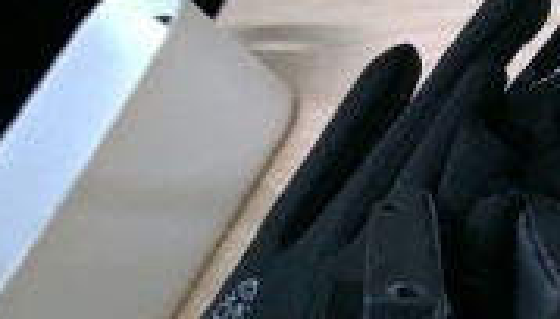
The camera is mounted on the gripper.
Prompt: What distance is pixel [436, 217] from the camera at? Round it.
Response: 9cm

Prompt: For pixel [358, 132] and pixel [549, 283], which is farther from the camera?
Response: pixel [358, 132]

Prompt: Give me the depth of pixel [267, 42]. Round it.
Response: 53cm

Prompt: I'd like the distance from the camera to pixel [86, 142]. Round it.
Response: 55cm

